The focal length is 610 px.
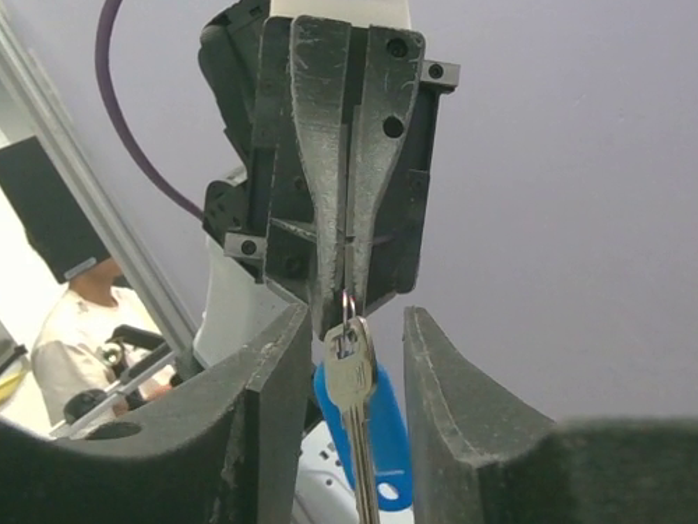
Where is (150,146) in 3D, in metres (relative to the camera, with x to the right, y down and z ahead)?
(-0.243, -0.142, 0.749)

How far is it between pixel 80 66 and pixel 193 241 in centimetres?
24.3

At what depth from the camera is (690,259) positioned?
0.708 meters

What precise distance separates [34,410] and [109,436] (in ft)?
10.491

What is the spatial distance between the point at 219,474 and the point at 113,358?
1543 mm

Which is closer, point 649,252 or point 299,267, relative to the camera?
point 299,267

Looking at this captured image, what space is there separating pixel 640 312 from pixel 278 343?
727 millimetres

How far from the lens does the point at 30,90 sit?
0.716 m

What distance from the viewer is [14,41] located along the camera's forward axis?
0.715 m

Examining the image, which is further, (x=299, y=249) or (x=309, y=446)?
(x=309, y=446)

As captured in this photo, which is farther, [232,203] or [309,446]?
[309,446]

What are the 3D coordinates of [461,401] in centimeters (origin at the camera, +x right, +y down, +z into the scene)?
(1.6, 2.0, 8.6)

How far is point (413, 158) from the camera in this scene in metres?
0.239

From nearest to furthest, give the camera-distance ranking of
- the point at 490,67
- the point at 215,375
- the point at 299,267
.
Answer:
the point at 215,375, the point at 299,267, the point at 490,67

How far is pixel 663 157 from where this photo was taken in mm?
677

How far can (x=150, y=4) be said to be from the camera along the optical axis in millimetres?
699

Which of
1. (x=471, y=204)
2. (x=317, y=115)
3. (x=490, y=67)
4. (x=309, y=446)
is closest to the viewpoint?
(x=317, y=115)

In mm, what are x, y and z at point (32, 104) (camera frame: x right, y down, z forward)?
(-372, -186, 722)

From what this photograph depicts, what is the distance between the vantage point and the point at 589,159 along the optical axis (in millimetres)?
691

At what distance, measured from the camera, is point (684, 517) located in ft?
0.098

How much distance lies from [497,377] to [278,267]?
61.7 centimetres

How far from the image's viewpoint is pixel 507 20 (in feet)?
2.156

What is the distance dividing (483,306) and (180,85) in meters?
0.458
